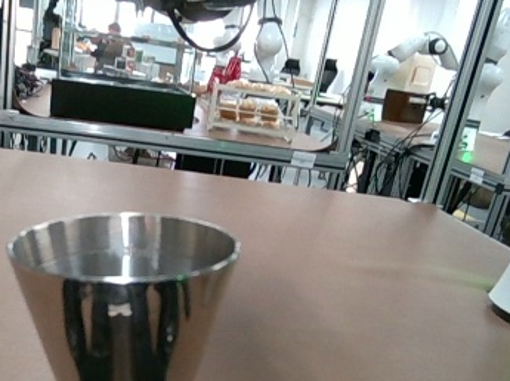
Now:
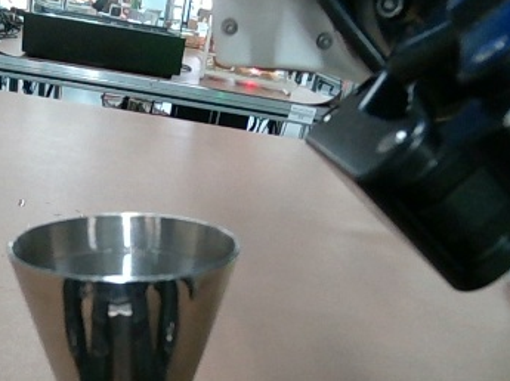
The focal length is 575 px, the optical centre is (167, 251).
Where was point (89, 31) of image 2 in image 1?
[109, 92]
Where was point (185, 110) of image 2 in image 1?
[192, 159]
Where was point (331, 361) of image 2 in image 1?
[357, 365]
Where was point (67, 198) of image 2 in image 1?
hidden
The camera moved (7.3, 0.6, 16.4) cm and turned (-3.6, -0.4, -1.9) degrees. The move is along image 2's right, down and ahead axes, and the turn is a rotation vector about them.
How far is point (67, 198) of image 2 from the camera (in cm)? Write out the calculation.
In image 1: hidden, so can't triangulate
Depth ≈ 63.1 cm
